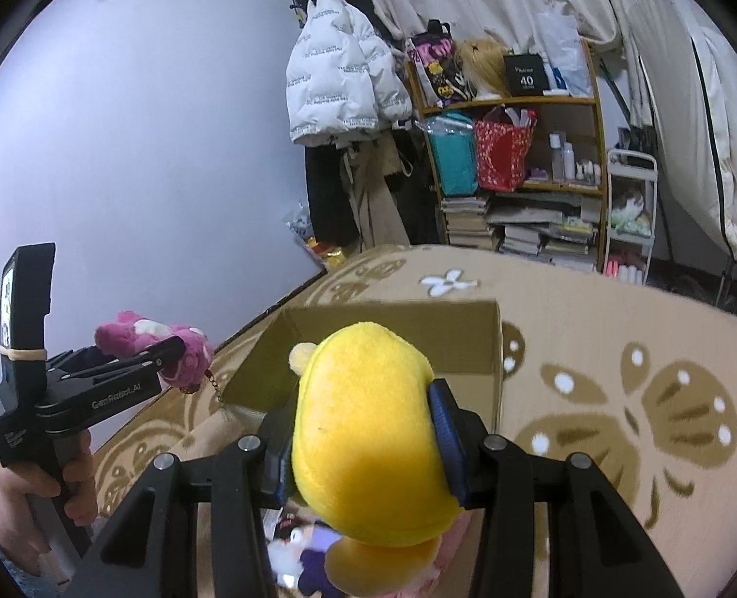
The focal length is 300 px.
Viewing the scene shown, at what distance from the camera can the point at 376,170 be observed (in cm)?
115.3

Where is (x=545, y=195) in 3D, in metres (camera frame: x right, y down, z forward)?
(0.662, -0.397, 0.931)

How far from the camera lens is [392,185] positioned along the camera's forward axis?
120.5 centimetres

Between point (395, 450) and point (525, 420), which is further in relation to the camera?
point (525, 420)

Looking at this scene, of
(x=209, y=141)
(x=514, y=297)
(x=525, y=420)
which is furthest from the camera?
(x=209, y=141)

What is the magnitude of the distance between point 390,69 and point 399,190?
20.90 inches

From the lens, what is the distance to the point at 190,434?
0.350m

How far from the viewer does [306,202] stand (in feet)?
4.451

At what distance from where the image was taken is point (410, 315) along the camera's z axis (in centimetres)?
29.5

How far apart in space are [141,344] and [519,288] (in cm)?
49.7

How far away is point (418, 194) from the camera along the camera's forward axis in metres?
1.249

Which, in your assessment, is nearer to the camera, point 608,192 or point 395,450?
point 395,450

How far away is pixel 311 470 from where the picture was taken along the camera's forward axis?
0.227 ft

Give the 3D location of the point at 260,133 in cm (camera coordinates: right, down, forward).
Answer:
(-48.0, -73.7, 111.7)

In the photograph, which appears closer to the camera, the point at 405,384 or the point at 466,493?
the point at 466,493

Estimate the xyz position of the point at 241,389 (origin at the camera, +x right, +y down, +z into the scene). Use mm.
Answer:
(-130, 92, 275)

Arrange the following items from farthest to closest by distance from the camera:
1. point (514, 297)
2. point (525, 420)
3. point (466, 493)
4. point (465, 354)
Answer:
point (514, 297), point (465, 354), point (525, 420), point (466, 493)

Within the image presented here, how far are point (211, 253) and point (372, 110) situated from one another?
0.835 meters

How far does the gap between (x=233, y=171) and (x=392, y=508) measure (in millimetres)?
1320

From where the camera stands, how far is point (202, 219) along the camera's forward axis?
1.055 m

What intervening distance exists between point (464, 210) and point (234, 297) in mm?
1039

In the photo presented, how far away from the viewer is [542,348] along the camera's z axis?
32.7 centimetres

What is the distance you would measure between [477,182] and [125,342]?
3.736 ft
